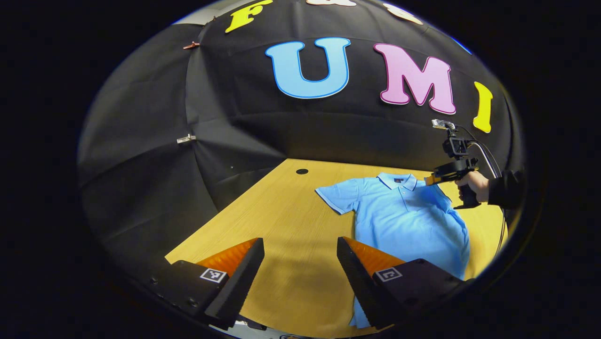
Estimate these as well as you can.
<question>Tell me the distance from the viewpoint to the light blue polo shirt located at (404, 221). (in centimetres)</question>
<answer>29.8</answer>
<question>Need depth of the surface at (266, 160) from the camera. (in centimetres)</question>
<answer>74.1</answer>
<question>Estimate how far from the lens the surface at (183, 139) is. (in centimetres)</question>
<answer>53.2</answer>
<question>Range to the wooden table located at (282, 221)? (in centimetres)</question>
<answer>35.8</answer>
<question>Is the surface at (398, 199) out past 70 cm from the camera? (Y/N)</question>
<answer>N.</answer>
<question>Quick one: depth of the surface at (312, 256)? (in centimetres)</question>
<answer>25.4</answer>
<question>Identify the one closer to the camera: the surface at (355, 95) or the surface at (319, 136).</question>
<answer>surface at (355, 95)</answer>
